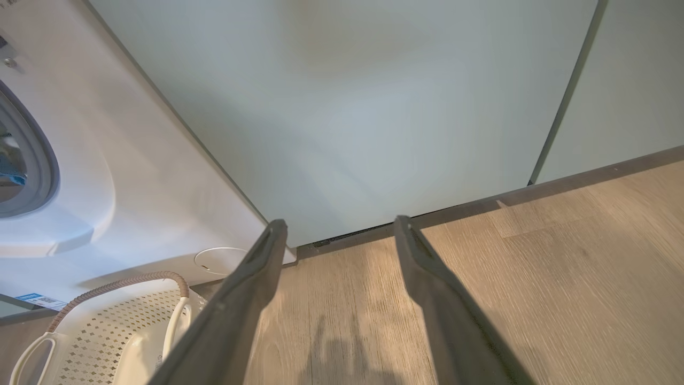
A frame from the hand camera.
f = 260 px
[request] Estimate how far from the lens the point at [565, 99] is.
(A) 0.299 meters
(B) 0.462 meters
[reply] A
[request] Estimate how far from the lens the washing machine at [133, 176] is.
(A) 0.298 meters
(B) 0.187 meters
[reply] A
[request] Estimate how far from the lens the point at [252, 59] is.
(A) 0.451 meters
(B) 0.222 meters
(C) 0.316 meters
[reply] B
